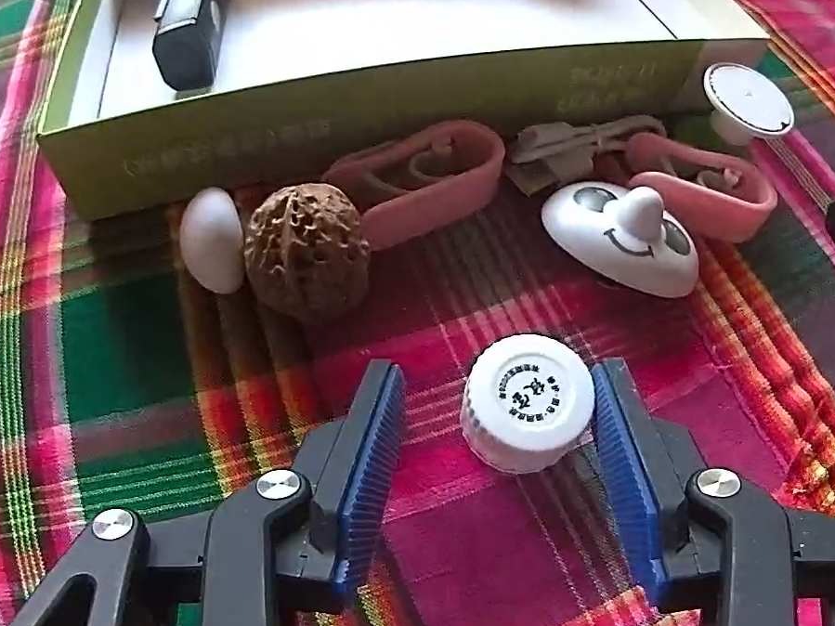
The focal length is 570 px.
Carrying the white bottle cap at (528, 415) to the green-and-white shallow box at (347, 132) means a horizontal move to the left in the frame.
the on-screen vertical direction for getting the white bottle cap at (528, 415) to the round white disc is up
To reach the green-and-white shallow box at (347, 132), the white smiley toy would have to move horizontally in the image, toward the left.
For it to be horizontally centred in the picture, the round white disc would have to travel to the left.
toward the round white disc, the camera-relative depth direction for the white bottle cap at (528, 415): farther
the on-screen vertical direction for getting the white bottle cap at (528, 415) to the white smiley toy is up
